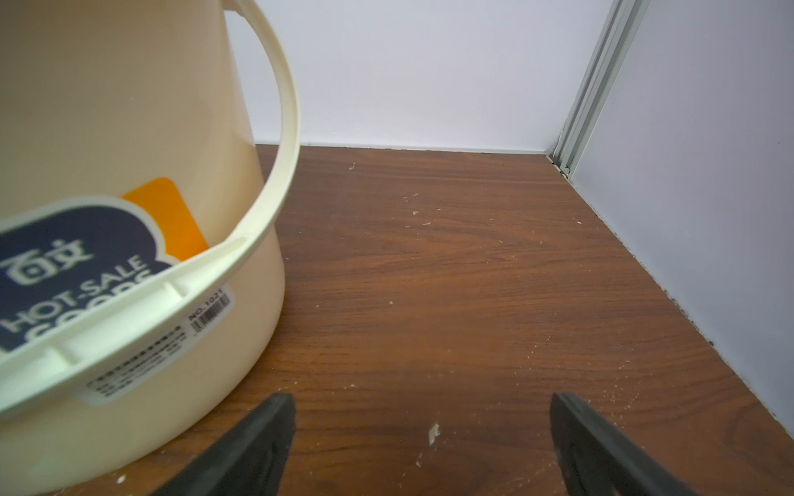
(1) What would it take, sideways and vertically, for the arm to point at the cream plastic bucket near column 130, row 171? Round it.
Solution: left: 9 cm, then up: 7 cm
(2) Looking down the gripper's axis, how far ahead of the tips is the cream plastic bucket near column 130, row 171? Round it.
Solution: approximately 2 cm
